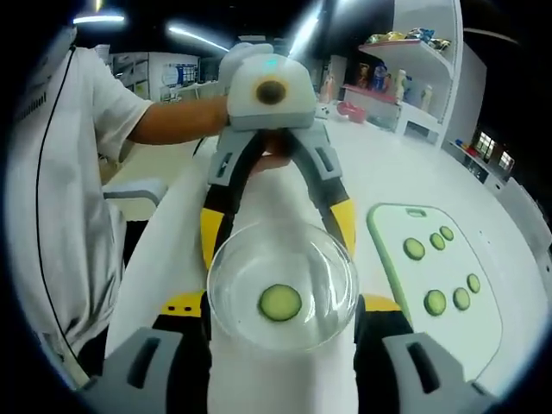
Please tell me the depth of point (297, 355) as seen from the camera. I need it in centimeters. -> It's 10 centimeters away.
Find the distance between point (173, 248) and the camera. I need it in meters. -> About 0.16 meters.
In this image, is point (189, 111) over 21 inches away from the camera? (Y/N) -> N
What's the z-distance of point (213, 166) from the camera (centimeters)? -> Approximately 15 centimeters.
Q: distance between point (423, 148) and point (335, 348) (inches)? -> Estimated: 34 inches.
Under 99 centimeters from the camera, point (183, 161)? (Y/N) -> N
